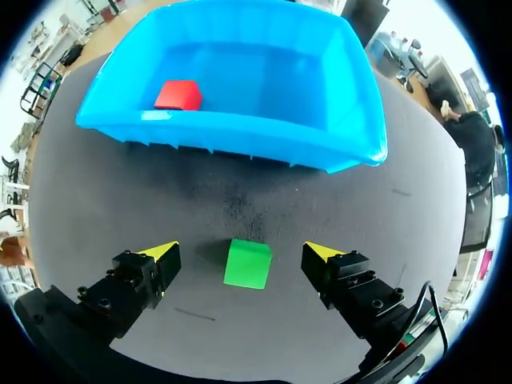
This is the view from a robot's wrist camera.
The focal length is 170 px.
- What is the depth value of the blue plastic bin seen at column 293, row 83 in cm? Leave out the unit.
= 15.0
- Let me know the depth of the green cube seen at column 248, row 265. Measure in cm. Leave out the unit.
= 10.8
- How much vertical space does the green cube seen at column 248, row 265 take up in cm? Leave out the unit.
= 2.9
